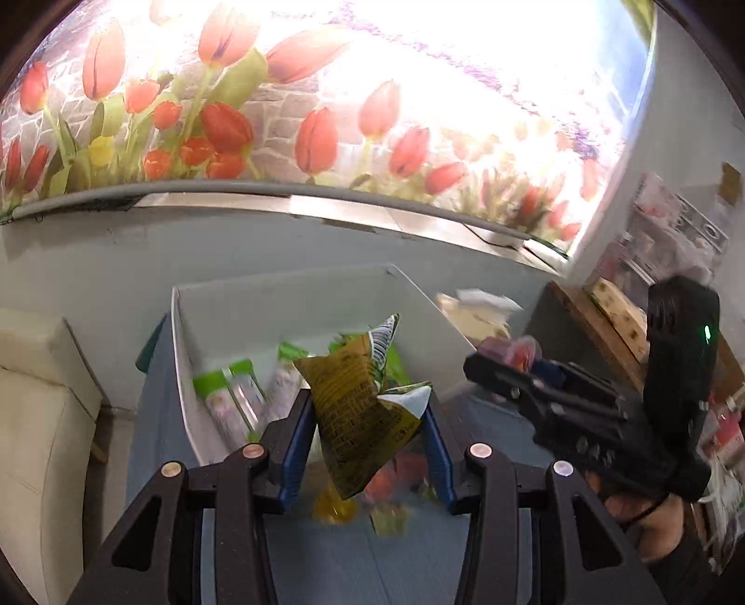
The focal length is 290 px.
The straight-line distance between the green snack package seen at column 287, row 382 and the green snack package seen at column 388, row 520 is 0.186 m.
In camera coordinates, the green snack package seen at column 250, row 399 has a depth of 0.291 m.
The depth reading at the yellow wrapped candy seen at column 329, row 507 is 0.235 m.
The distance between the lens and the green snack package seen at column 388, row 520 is 0.244 m.
